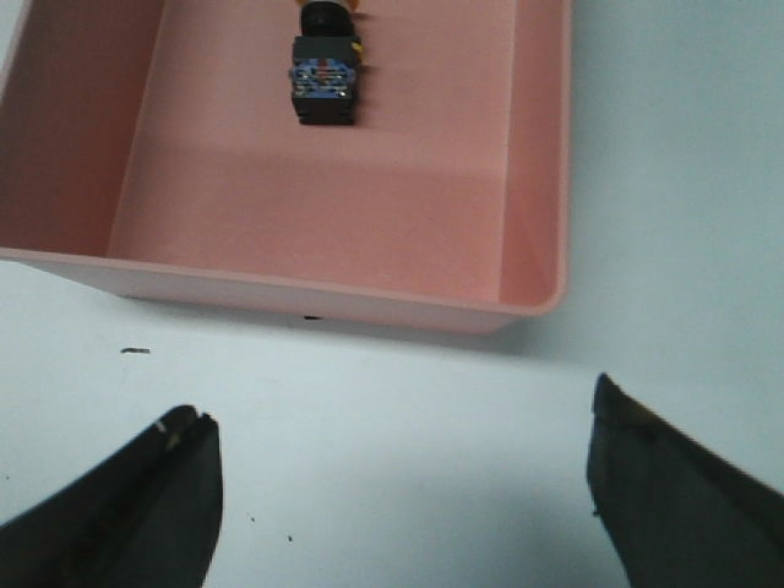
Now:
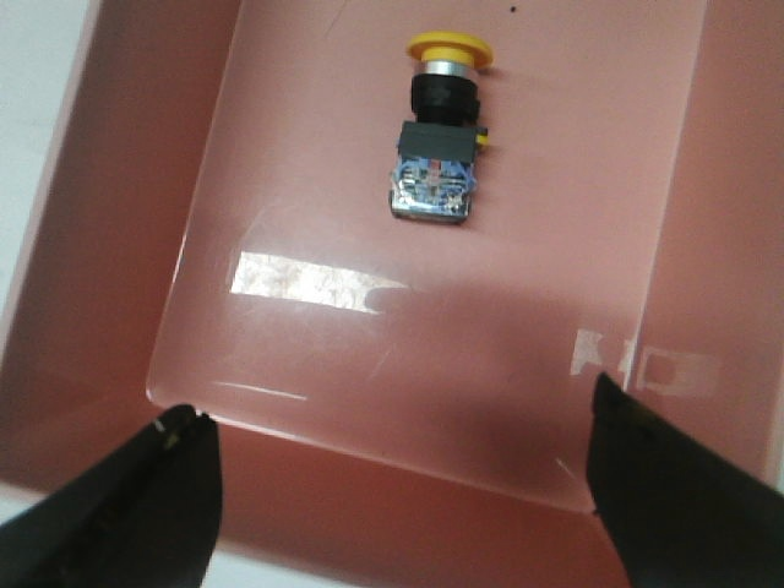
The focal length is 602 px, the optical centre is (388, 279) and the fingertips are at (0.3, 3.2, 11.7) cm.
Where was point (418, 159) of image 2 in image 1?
[308, 61]
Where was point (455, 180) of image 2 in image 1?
[338, 73]
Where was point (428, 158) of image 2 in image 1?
[316, 58]
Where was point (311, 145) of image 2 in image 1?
[230, 80]
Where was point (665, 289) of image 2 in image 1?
[519, 156]
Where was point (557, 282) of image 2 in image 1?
[437, 157]
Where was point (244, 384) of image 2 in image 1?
[186, 263]
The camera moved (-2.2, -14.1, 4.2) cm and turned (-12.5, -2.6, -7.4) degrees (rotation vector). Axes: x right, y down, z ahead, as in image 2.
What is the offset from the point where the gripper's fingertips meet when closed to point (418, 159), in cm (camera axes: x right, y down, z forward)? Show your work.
Match in image 1: (308, 61)
Lens distortion: small
Without the rotation = (308, 61) rotated by (12.5, 2.6, 7.4) degrees = (369, -110)
Disparity in y = -110 - 159 = -269 px
Pixels from centre = -110 - 279 = -389 px
Depth = (focal length · move down - pixels from centre · move ahead) / disparity = (602 · (-14.1) - (-389) · 4.2) / (-269) = (-8488.2 - (-1633.8)) / (-269) = -6854.4 / (-269) = 25.5 cm
Right of the camera = (x - centre x) · depth / focal length = (418 - 388) · 25.5 / 602 = 1.3 cm
Down from the camera = (y - centre y) · depth / focal length = (159 - 279) · 25.5 / 602 = -5.1 cm
From the fingertips = (right, down, depth) - fingertips = (1.3, -5.1, 25.5) - (0.3, 3.2, 11.7) = (1.0, -8.3, 13.8) cm
Would closing now pinch that exact spot? no
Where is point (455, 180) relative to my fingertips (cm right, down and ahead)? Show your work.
Match in image 1: (338, 73)
Lens distortion: small
Without the rotation = (338, 73) rotated by (12.5, 2.6, 7.4) degrees = (400, -91)
Disparity in y = -91 - 180 = -271 px
Pixels from centre = -91 - 279 = -370 px
Depth = (focal length · move down - pixels from centre · move ahead) / disparity = (602 · (-14.1) - (-370) · 4.2) / (-271) = (-8488.2 - (-1554)) / (-271) = -6934.2 / (-271) = 25.6 cm
Right of the camera = (x - centre x) · depth / focal length = (455 - 388) · 25.6 / 602 = 2.8 cm
Down from the camera = (y - centre y) · depth / focal length = (180 - 279) · 25.6 / 602 = -4.2 cm
From the fingertips = (right, down, depth) - fingertips = (2.8, -4.2, 25.6) - (0.3, 3.2, 11.7) = (2.5, -7.4, 13.9) cm
Would closing now pinch that exact spot? no
